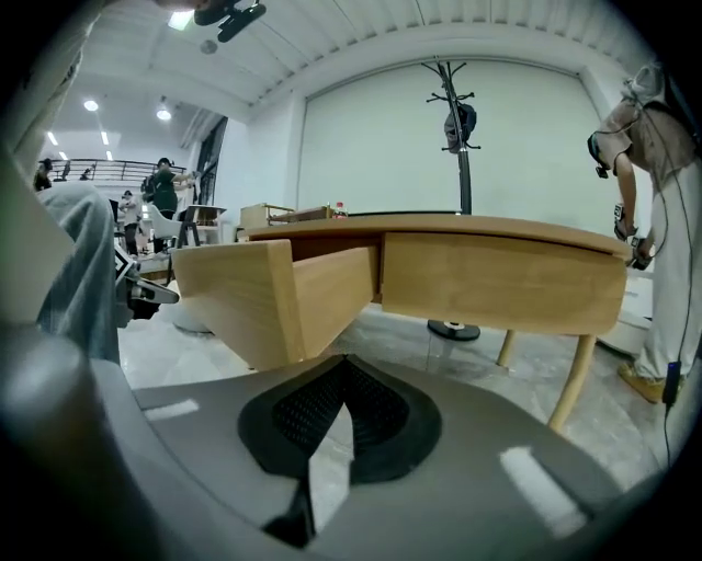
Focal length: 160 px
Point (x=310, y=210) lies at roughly 1.055 m from the camera.
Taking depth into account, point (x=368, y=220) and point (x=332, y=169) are 1.739 m apart.
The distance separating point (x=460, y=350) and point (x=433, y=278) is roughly 0.596 m.
